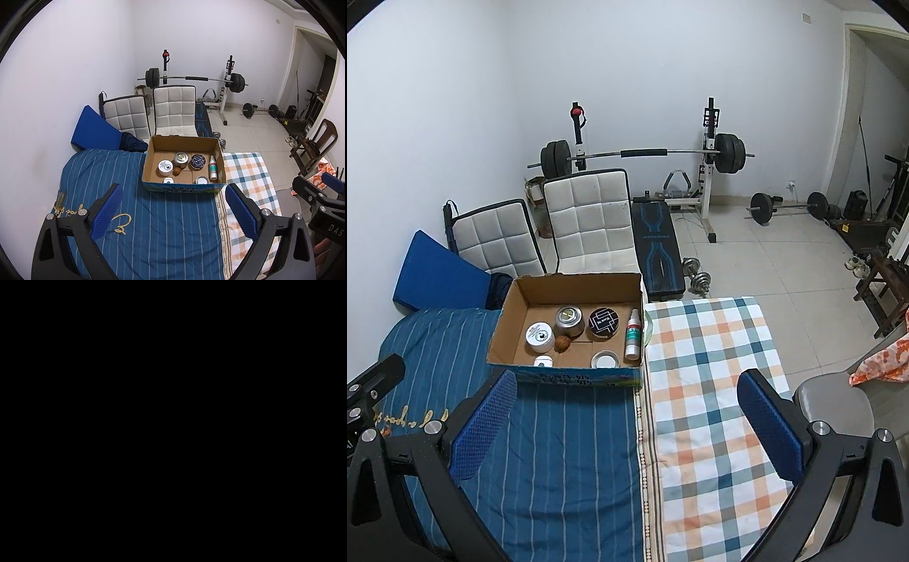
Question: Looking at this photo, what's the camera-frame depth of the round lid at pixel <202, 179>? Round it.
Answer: approximately 22 inches

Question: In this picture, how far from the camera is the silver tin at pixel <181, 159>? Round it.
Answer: approximately 23 inches

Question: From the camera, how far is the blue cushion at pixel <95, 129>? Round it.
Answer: approximately 31 inches

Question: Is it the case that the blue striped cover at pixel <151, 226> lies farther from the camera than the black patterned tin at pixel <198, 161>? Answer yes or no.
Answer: no

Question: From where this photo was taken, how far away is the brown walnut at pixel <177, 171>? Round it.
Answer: approximately 23 inches

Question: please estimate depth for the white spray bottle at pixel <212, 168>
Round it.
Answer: approximately 23 inches

